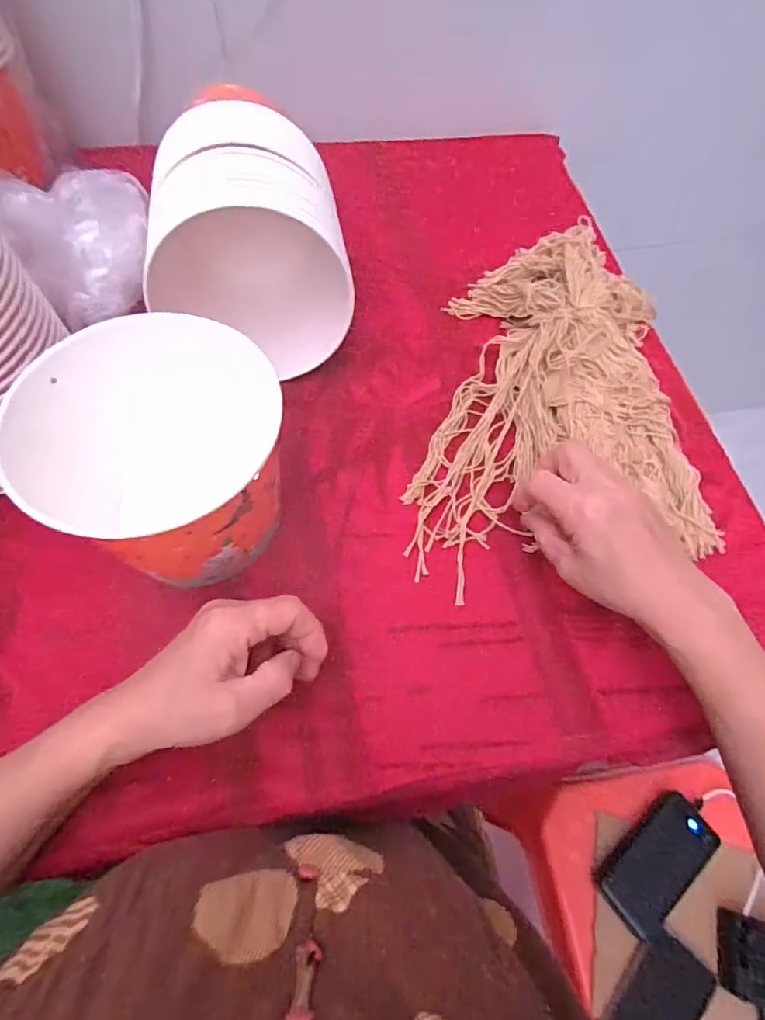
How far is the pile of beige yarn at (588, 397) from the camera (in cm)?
46.2
